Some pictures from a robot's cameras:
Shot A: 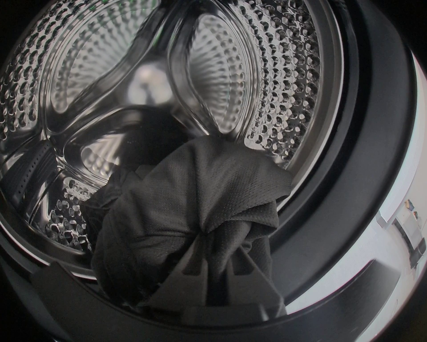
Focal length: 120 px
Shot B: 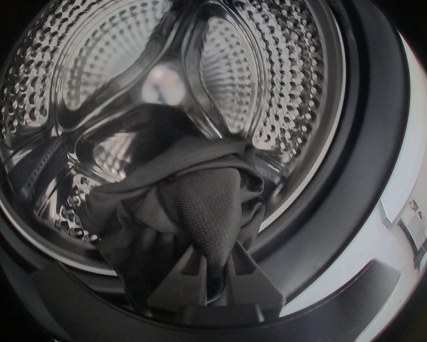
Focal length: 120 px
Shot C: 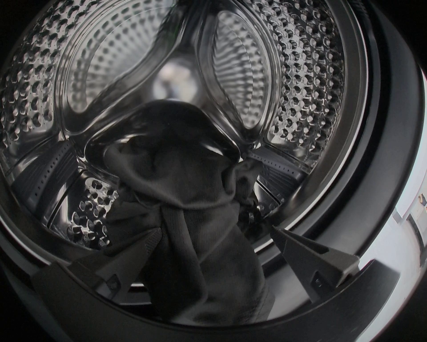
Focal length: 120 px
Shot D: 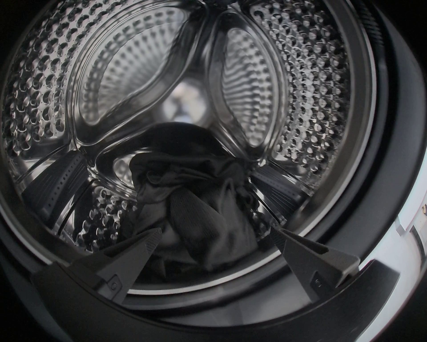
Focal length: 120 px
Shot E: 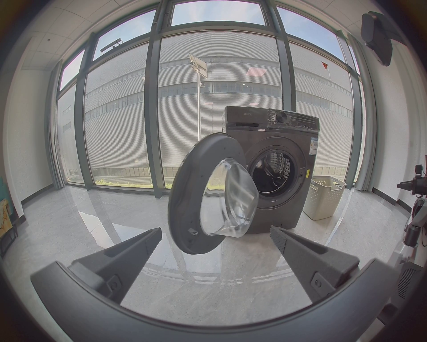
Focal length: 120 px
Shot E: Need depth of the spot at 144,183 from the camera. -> 139.5 centimeters.
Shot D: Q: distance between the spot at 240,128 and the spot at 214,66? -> 14.4 centimeters.
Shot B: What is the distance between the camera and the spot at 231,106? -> 26.1 centimeters.
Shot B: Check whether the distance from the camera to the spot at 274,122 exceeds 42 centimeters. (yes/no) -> No.
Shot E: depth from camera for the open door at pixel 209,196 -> 30.8 centimeters.
